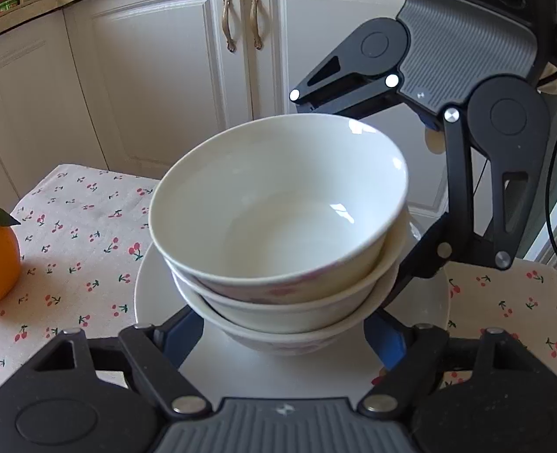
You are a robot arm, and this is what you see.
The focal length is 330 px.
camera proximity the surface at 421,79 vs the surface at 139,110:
The surface at 421,79.
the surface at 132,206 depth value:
12.0 inches.
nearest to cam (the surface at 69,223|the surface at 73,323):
The surface at 73,323.
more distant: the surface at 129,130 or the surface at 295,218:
The surface at 129,130.
